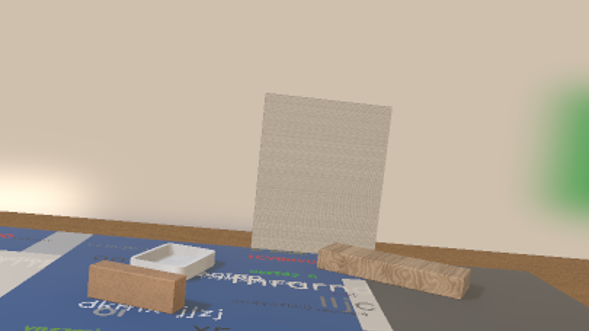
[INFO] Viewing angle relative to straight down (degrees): 85 deg
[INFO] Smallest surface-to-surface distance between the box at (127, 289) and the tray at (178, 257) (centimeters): 5.6 centimeters
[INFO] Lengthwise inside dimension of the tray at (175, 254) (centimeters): 7.4 centimeters
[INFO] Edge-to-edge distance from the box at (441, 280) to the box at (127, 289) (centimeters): 19.9 centimeters
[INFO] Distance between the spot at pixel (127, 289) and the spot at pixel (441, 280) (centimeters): 30.6 centimeters
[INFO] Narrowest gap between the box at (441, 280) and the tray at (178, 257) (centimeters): 11.4 centimeters
